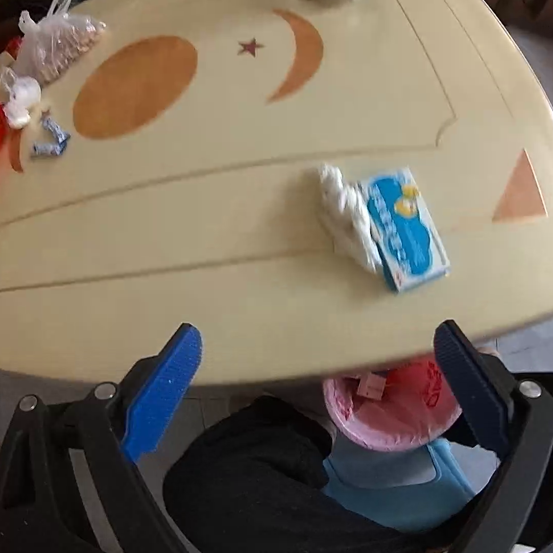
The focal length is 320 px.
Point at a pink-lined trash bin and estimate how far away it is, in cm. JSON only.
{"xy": [417, 408], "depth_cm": 53.1}
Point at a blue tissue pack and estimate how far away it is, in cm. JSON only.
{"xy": [412, 251], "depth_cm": 28.7}
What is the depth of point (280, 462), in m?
0.323
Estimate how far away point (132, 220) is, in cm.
30.4
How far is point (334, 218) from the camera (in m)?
0.293
